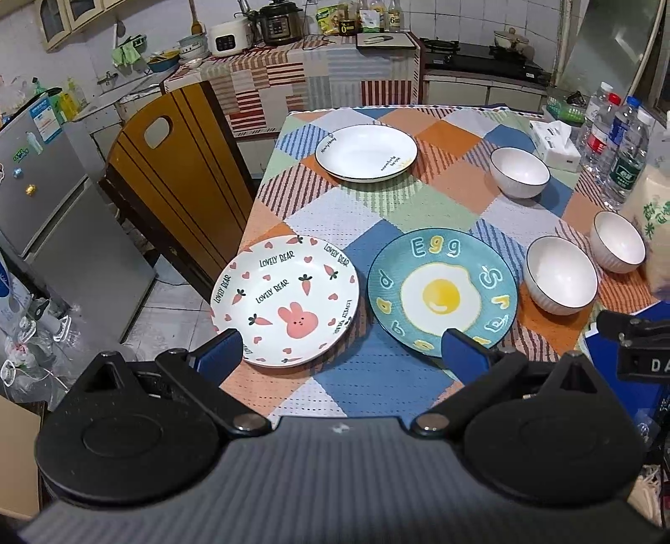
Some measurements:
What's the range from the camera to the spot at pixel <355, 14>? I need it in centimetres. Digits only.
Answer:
134.4
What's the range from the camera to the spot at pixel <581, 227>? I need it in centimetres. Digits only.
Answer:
45.5
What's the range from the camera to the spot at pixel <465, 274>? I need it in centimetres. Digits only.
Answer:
41.8
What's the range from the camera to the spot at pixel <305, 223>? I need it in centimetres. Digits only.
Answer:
51.7
